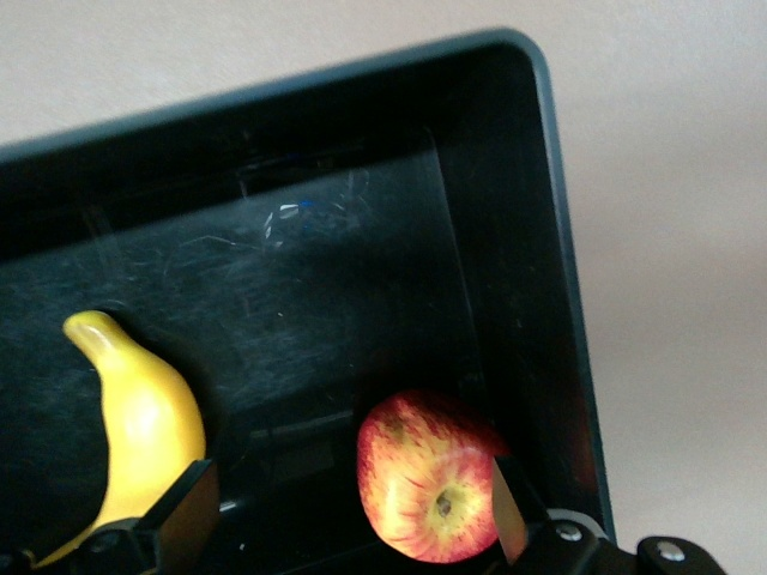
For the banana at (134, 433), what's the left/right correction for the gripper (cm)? Left 9.8 centimeters
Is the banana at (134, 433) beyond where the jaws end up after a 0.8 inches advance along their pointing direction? Yes
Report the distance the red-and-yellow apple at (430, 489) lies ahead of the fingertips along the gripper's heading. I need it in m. 0.022 meters
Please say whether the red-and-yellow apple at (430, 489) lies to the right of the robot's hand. Yes
